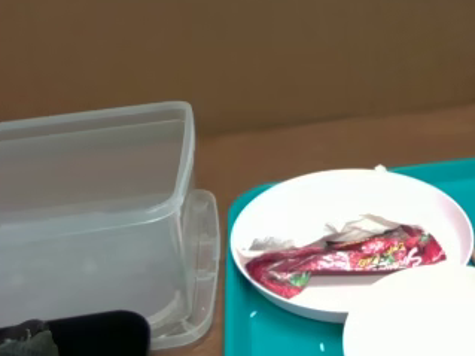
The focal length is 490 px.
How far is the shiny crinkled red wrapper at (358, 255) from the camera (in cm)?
35.8
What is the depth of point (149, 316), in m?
0.32
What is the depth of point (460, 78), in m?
0.63
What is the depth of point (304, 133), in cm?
60.5
